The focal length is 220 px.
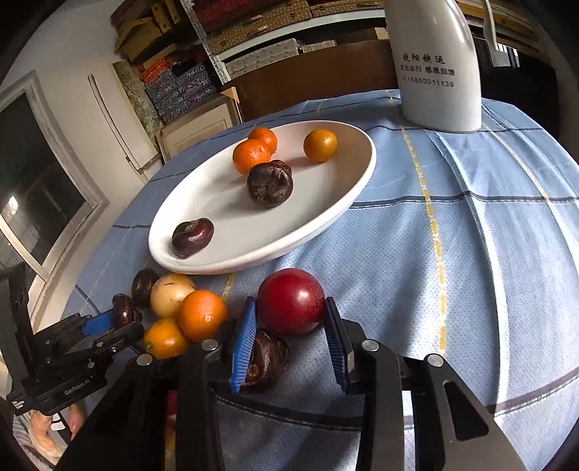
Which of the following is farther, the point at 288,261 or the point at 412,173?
the point at 412,173

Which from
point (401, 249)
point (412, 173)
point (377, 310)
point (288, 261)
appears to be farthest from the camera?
point (412, 173)

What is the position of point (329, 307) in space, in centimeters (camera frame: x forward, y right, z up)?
(10.9, 1.9, -3.1)

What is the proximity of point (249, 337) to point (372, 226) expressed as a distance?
0.12 m

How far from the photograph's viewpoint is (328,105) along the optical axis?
1.370 feet

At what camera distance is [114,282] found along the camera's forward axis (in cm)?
25.2

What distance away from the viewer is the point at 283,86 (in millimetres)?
898

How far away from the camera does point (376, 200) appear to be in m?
0.18

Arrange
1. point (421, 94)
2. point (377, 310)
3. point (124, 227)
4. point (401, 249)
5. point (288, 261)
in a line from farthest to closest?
1. point (124, 227)
2. point (421, 94)
3. point (288, 261)
4. point (401, 249)
5. point (377, 310)

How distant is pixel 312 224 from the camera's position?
0.13m

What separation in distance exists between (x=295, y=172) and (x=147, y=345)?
0.729ft

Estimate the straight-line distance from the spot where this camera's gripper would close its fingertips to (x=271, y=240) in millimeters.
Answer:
70

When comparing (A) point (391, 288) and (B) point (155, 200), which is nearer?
(A) point (391, 288)

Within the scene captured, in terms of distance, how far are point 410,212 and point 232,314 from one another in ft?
0.52

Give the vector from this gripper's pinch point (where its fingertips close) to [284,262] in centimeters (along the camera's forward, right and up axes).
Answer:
(3.9, -0.6, 2.5)

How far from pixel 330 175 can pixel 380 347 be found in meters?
0.18

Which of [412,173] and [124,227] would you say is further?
[124,227]

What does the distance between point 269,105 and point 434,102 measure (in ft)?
3.25

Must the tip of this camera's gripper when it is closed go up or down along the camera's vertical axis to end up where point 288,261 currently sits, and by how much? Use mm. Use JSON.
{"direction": "up", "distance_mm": 25}

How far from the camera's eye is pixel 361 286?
13.7 centimetres

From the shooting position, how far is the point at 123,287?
235 millimetres

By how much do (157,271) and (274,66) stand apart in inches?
43.19

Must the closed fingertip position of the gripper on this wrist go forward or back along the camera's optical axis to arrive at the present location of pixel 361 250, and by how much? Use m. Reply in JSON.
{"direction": "forward", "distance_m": 0.025}

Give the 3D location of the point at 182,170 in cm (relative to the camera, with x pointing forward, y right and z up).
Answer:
(44.6, -24.8, 17.3)

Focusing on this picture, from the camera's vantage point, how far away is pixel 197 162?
443 mm

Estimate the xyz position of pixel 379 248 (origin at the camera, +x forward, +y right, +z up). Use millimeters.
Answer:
(150, 62, -1)

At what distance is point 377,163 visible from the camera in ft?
0.72
